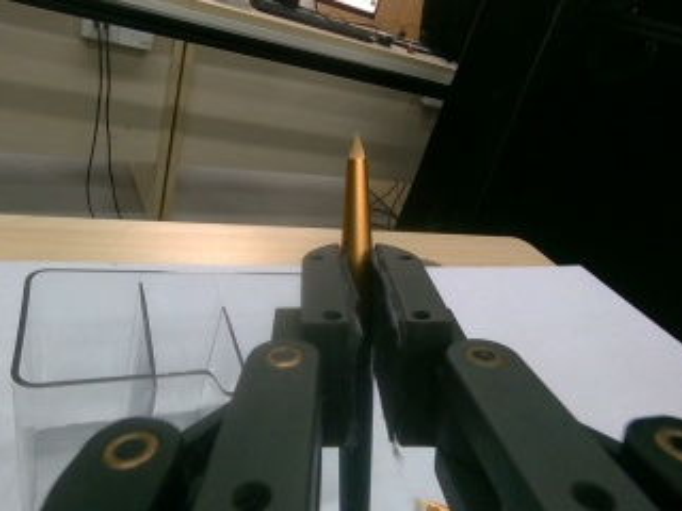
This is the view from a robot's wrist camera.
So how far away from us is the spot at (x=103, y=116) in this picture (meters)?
Maybe 1.274 meters.
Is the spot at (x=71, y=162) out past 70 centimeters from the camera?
yep
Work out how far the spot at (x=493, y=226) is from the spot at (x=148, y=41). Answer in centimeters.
I get 126.4 centimeters.
